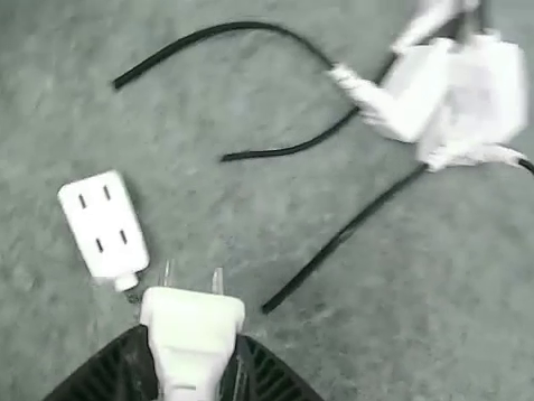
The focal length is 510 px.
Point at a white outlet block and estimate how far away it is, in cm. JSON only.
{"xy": [103, 226], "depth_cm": 24.3}
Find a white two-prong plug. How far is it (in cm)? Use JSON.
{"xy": [193, 324], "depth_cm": 12.7}
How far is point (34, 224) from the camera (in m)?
0.253
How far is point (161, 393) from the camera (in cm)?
12.1
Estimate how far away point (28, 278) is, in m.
0.255
